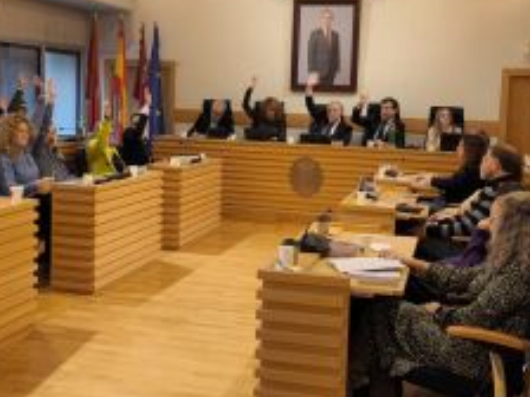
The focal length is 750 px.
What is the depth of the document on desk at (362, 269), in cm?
310.5
